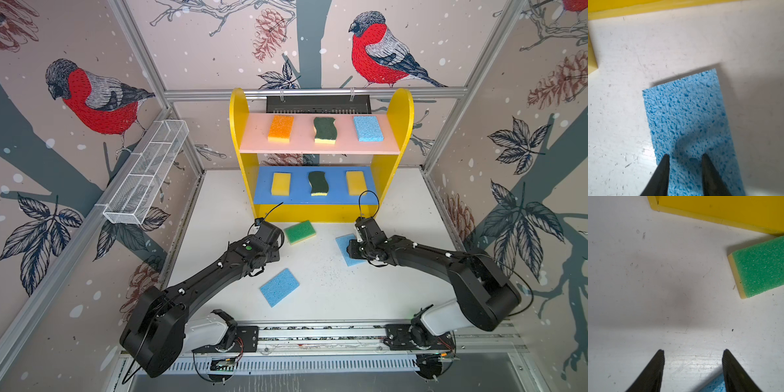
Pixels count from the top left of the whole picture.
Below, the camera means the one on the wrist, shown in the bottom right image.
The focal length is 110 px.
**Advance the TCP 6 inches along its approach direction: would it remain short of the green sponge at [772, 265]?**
Nope.

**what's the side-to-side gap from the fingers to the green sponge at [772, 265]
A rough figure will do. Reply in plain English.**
Lining my fingers up with the green sponge at [772, 265] takes a sideways move of 0.12 meters to the right.

